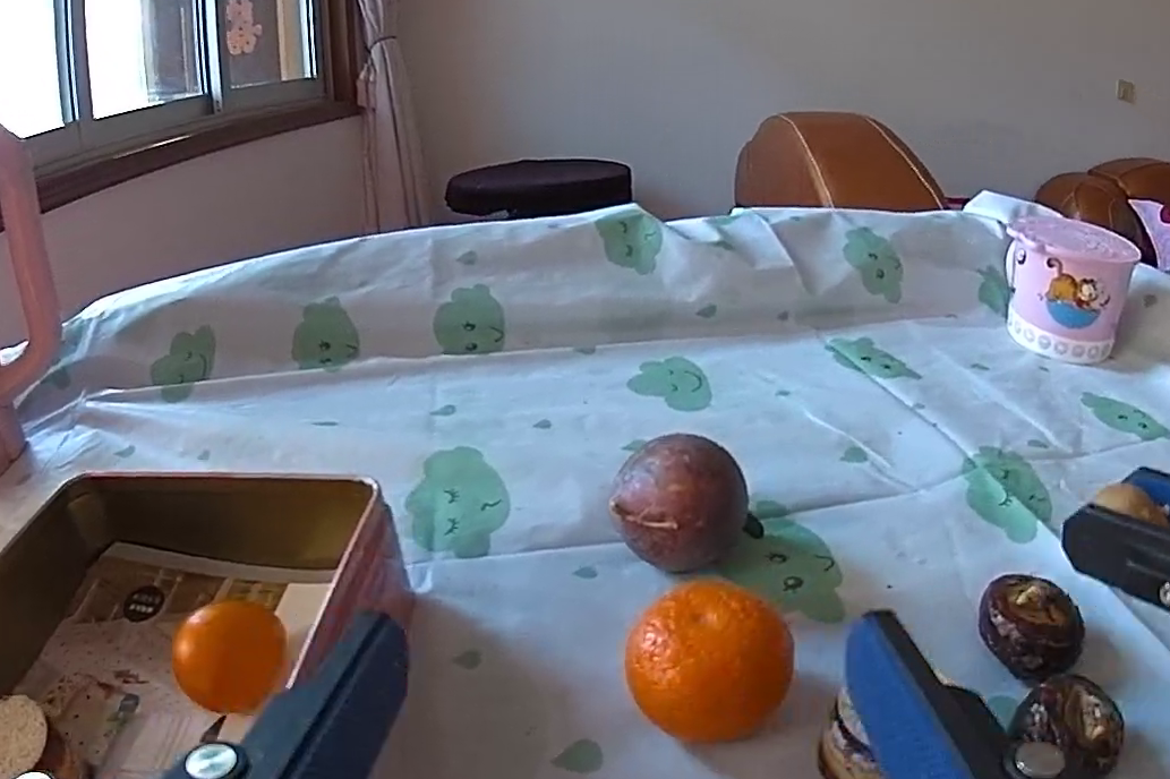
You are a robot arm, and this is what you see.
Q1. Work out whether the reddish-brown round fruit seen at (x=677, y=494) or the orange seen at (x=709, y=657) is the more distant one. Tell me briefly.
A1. The reddish-brown round fruit, I'd say.

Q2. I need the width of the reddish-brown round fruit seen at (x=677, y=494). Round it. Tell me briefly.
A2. 5 cm wide.

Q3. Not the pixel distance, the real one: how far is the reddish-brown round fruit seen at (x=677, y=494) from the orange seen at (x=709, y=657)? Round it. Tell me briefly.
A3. Approximately 7 cm.

